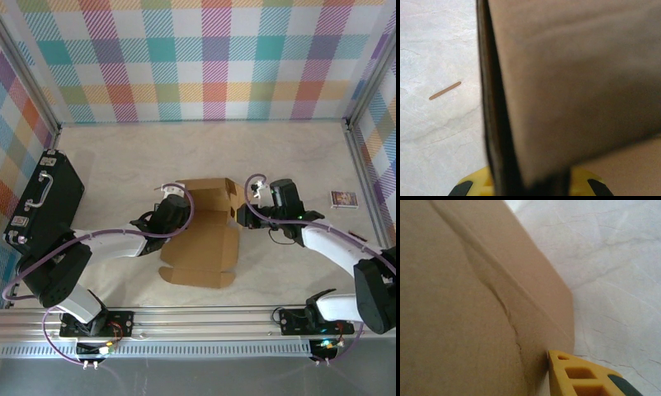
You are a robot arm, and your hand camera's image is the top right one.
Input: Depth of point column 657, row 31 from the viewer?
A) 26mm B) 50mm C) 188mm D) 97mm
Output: C
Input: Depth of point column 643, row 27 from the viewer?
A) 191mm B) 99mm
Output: A
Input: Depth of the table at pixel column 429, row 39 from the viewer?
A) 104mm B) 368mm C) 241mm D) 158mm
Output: C
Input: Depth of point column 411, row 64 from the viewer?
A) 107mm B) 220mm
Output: B
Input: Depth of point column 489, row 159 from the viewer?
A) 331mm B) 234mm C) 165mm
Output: C
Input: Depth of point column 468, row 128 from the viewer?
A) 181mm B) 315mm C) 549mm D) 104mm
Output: A
